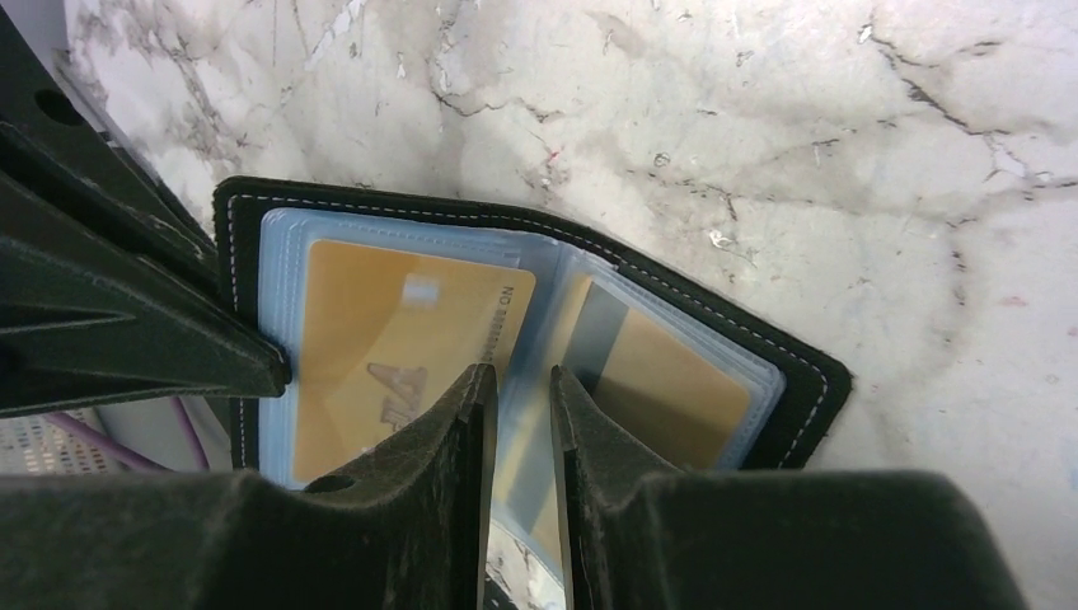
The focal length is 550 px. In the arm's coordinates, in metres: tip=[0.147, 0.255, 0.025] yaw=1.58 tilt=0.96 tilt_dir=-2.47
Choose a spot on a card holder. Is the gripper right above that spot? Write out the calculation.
Card holder: at (795, 370)
Spot straight below the gripper: (539, 372)
Offset right in the picture ≈ 0.066 m
Offset up in the picture ≈ 0.011 m
Picture right, in the arm's axes = (cos(yaw), sin(yaw)) = (cos(1.58), sin(1.58)) = (-0.009, 1.000)
Picture up, in the arm's axes = (-sin(yaw), cos(yaw)) = (-1.000, -0.009)
Move = offset right · picture right + offset up · picture up = 0.066 · (-0.009, 1.000) + 0.011 · (-1.000, -0.009) = (-0.012, 0.066) m
New position = tip + move = (0.147, 0.255) + (-0.012, 0.066) = (0.135, 0.321) m
Length of the move = √((-0.012)² + 0.066²) = 0.067 m
Lined up (within 0.02 m)? 0.067 ≥ 0.02, so no
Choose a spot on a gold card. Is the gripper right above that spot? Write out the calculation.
Gold card: at (380, 336)
Spot straight below the gripper: (539, 372)
Offset right in the picture ≈ -0.022 m
Offset up in the picture ≈ 0.013 m
Picture right, in the arm's axes = (cos(yaw), sin(yaw)) = (cos(1.58), sin(1.58)) = (-0.009, 1.000)
Picture up, in the arm's axes = (-sin(yaw), cos(yaw)) = (-1.000, -0.009)
Move = offset right · picture right + offset up · picture up = -0.022 · (-0.009, 1.000) + 0.013 · (-1.000, -0.009) = (-0.013, -0.022) m
New position = tip + move = (0.147, 0.255) + (-0.013, -0.022) = (0.134, 0.233) m
Length of the move = √((-0.013)² + (-0.022)²) = 0.026 m
Lined up (within 0.02 m)? 0.026 ≥ 0.02, so no
